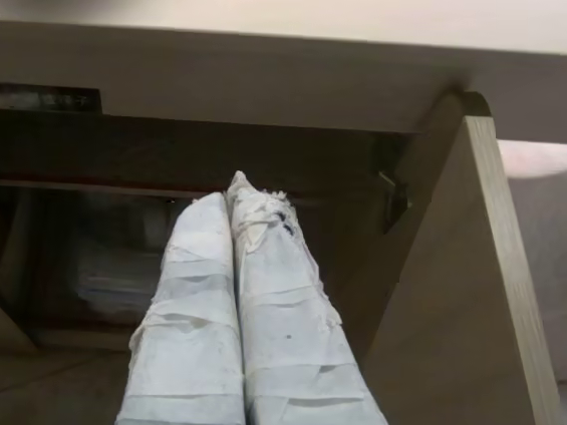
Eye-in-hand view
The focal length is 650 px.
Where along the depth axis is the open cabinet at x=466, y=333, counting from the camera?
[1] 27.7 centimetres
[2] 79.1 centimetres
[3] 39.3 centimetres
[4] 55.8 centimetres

3

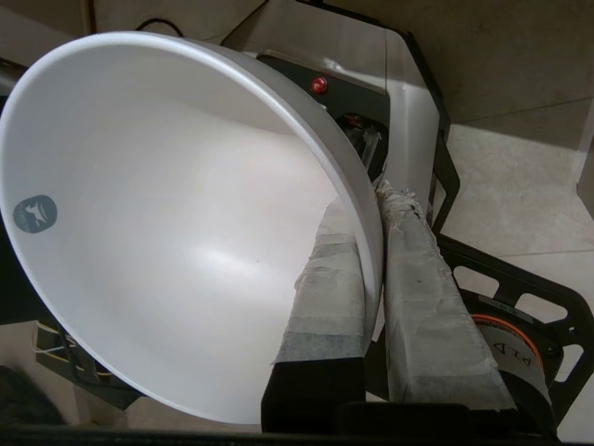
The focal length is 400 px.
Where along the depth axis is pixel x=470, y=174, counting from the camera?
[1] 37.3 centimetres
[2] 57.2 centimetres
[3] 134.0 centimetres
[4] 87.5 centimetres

4

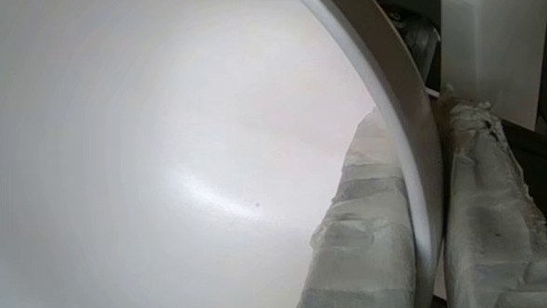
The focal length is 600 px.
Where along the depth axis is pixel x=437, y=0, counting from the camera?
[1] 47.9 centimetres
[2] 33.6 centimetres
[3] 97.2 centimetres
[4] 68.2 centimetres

1

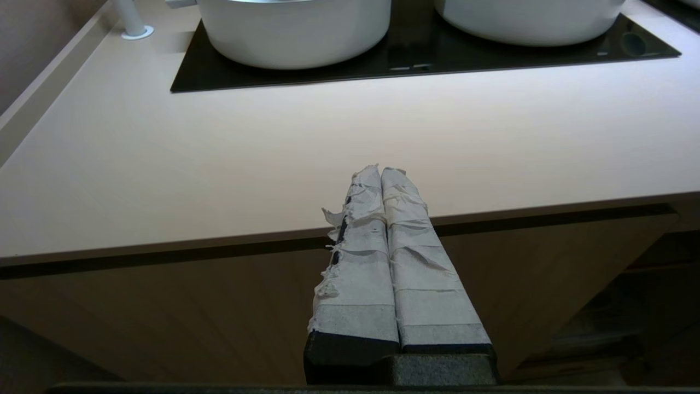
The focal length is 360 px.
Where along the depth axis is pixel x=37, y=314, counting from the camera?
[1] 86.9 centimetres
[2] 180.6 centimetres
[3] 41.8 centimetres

3

